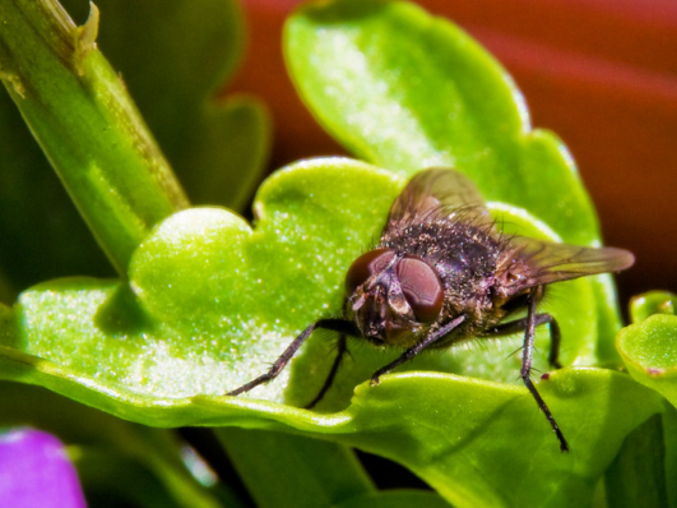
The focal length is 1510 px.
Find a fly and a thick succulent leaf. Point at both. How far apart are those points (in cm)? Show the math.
Fly: pixel (450, 283), depth ≈ 4.1 cm
Thick succulent leaf: pixel (444, 123), depth ≈ 4.3 cm
Difference across the image ≈ 0.5 cm
Depth difference = 4.3 - 4.1 = 0.2 cm
Total distance = sqrt(difference across the image^2 + depth difference^2) = sqrt(0.5^2 + 0.2^2) = 0.5 cm
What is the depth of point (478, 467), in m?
0.035
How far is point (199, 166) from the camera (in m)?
0.049
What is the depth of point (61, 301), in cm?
3.5
